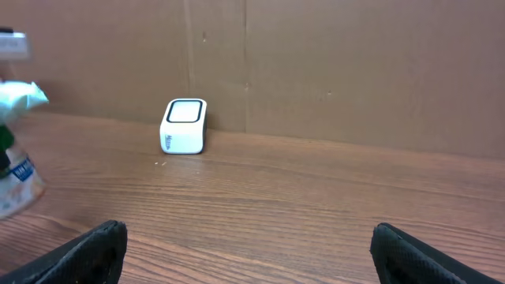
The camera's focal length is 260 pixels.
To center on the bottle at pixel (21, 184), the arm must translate left.
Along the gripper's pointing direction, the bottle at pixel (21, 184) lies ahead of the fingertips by five inches.
